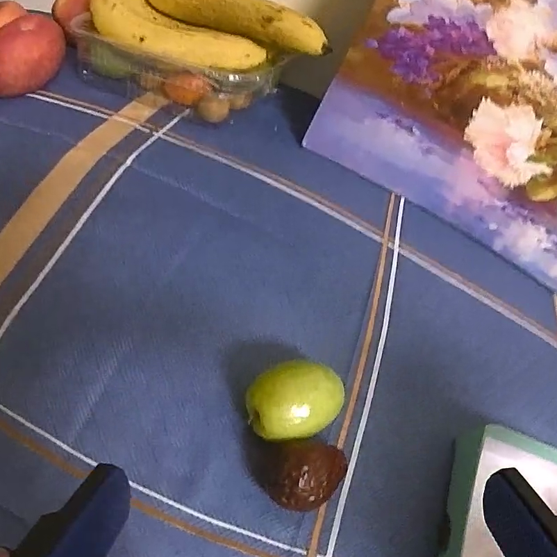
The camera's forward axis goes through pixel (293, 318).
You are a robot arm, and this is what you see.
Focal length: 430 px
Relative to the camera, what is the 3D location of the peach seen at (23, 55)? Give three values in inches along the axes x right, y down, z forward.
(-8.6, -8.8, 8.8)
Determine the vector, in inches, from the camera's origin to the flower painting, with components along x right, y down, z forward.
(7.8, -8.3, 9.7)
